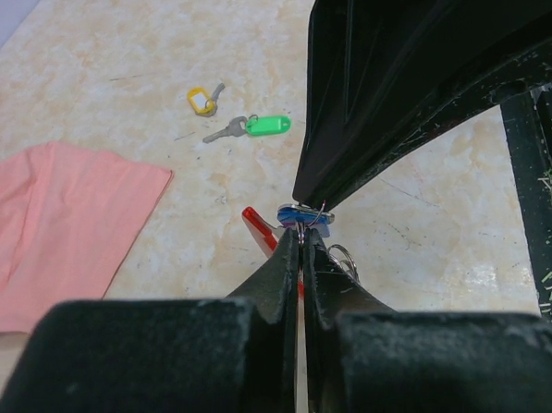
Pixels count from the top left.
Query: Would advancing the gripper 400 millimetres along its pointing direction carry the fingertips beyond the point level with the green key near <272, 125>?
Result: yes
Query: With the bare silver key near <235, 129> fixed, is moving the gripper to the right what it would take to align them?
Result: no
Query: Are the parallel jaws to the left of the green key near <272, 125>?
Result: no
